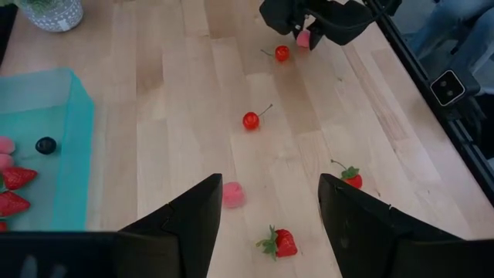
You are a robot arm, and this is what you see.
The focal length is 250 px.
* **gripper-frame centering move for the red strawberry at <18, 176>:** 32.4 cm left / 10.3 cm down
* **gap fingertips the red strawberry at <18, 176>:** 39.5 cm
